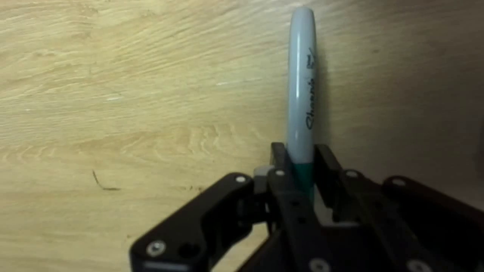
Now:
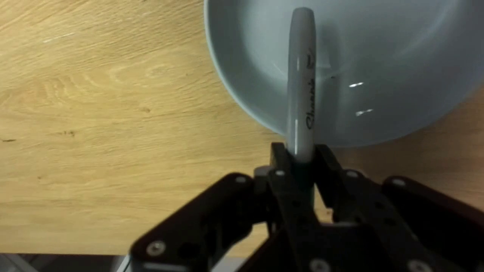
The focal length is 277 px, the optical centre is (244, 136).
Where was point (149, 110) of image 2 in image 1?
hidden
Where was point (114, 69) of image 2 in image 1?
hidden
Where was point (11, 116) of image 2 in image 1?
[129, 162]
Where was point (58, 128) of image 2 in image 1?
[183, 181]
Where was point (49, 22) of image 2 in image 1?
[233, 63]
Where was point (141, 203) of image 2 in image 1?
out of view
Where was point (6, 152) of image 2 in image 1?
[100, 202]
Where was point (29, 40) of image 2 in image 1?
[197, 80]
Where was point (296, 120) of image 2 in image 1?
moved
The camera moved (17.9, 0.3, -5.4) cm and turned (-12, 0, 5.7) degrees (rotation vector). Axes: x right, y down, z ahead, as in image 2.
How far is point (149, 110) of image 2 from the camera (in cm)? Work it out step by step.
Match in image 1: hidden, so can't triangulate
Depth ≈ 31.8 cm
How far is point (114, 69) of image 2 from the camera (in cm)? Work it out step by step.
Match in image 1: hidden, so can't triangulate
Depth ≈ 29.7 cm
